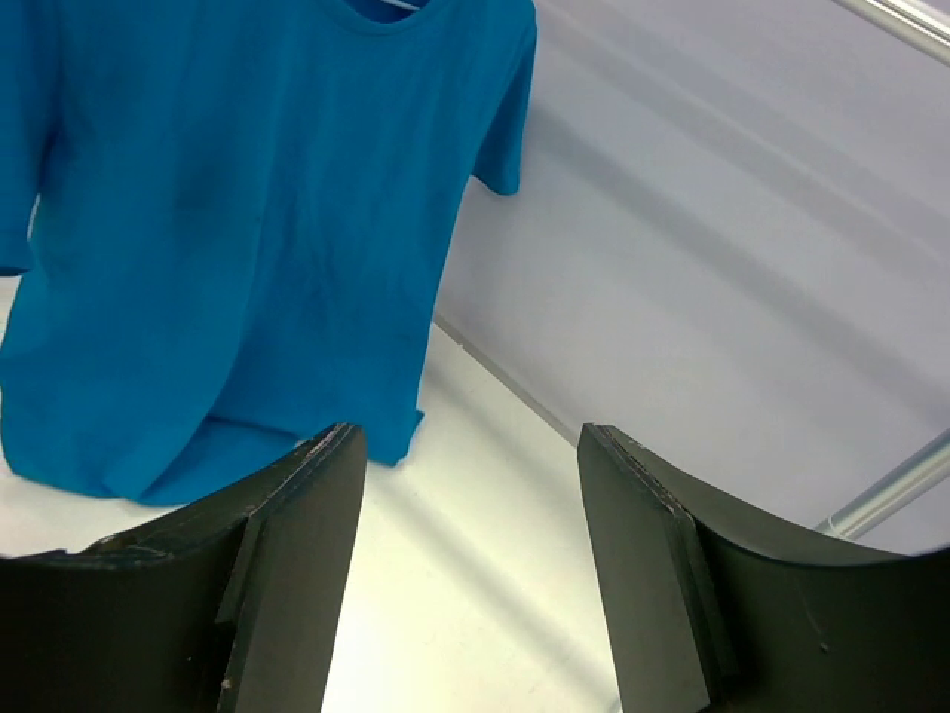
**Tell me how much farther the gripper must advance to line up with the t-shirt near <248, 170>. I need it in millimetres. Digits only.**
343

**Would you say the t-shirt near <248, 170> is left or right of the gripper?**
left

